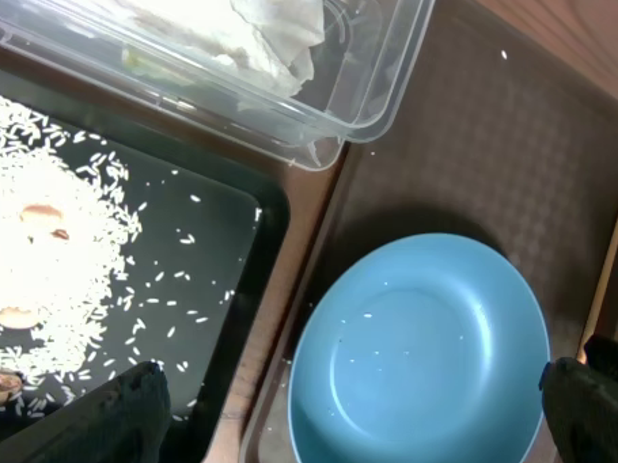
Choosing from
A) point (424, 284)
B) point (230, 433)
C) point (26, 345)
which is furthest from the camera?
point (424, 284)

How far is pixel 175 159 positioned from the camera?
0.933 ft

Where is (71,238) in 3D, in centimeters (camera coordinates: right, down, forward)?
(-13.7, 0.4, 27.0)

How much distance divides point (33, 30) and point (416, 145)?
0.253 meters

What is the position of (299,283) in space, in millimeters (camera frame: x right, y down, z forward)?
(-6, 36, 311)

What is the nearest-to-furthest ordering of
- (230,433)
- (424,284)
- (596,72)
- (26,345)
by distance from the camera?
(26,345) < (230,433) < (424,284) < (596,72)

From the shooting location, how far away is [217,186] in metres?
0.294

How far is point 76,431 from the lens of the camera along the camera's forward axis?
6.9 centimetres

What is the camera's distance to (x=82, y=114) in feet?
0.879

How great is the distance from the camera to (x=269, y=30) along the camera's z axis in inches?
10.64

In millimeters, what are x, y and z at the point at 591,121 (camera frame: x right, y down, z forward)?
(268, -104, 391)

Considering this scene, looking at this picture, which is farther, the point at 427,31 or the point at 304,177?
the point at 427,31

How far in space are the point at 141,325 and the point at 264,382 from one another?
0.088 meters

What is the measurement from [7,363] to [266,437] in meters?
0.160

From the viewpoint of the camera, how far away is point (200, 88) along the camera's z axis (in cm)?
27.0

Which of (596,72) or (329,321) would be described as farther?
(596,72)

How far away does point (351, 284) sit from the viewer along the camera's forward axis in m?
0.293

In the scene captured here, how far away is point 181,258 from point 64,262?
64mm

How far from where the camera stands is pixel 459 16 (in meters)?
0.345

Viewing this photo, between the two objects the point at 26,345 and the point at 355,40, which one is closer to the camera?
the point at 26,345

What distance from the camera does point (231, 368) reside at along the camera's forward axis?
0.937 ft

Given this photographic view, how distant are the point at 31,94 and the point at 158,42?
3.91 inches

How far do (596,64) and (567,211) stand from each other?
150 millimetres
